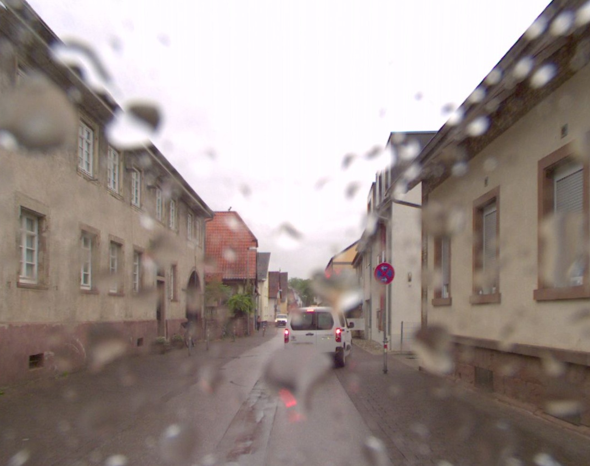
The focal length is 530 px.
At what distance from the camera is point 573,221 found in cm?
761

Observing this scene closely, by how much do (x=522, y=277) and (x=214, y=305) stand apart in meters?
32.5

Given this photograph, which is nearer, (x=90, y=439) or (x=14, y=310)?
(x=90, y=439)

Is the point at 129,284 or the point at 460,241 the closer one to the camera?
the point at 460,241

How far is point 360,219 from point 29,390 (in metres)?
8.87

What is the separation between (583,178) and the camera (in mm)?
7100

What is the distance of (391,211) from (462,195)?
12.3 metres

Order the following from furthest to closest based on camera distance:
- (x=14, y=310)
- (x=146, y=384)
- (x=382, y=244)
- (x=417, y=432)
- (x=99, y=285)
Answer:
1. (x=382, y=244)
2. (x=99, y=285)
3. (x=146, y=384)
4. (x=14, y=310)
5. (x=417, y=432)

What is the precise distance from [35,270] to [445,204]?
9.46 metres

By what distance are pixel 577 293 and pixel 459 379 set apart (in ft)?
16.3

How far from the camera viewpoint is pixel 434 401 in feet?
30.2

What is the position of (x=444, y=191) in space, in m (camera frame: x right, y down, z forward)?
(3.53, -0.90, 13.17)

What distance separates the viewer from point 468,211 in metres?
11.4

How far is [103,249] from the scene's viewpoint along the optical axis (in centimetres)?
1457

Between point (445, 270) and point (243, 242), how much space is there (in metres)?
30.2

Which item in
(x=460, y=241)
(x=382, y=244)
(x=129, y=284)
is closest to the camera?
(x=460, y=241)

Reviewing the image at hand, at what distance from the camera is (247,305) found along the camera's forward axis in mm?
37884

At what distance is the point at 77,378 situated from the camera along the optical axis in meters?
11.5

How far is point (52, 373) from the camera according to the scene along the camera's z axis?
36.6ft

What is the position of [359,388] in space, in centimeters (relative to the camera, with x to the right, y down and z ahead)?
(132, 324, 1092)

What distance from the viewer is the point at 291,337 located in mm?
15327

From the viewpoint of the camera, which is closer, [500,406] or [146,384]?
[500,406]

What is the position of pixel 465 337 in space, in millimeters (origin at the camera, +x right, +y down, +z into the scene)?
(3430, 2140, 10772)
